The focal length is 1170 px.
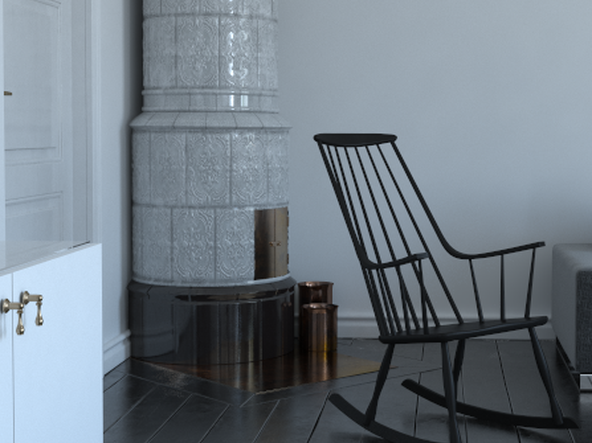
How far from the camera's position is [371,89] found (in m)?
5.62

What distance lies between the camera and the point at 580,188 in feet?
18.1

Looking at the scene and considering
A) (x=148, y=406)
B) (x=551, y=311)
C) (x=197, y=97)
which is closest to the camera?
(x=148, y=406)

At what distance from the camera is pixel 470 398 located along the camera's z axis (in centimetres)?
440

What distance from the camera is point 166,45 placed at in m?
5.12

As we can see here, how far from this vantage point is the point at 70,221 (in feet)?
15.5

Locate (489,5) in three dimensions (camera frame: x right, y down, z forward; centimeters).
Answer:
(93, -104, 552)

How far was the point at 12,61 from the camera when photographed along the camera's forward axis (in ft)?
13.4

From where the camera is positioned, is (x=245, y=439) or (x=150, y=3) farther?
(x=150, y=3)

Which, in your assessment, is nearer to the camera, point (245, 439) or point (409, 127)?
point (245, 439)

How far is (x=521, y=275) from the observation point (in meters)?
5.60

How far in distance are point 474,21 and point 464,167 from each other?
703 mm

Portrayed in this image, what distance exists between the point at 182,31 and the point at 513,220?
1.81 m

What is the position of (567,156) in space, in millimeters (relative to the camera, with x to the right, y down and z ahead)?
(1309, -313, 5522)

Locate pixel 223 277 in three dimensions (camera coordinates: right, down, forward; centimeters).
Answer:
(-31, 24, 511)

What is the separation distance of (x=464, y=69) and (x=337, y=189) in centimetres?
179

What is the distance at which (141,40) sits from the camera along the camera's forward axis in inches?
217

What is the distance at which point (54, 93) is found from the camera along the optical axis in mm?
4503

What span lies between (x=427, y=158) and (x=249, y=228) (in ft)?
3.33

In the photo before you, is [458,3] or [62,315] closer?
[62,315]

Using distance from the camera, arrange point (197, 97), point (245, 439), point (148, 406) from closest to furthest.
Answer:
point (245, 439) < point (148, 406) < point (197, 97)

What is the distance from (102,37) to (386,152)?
1.49 meters

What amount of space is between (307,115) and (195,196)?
2.85ft
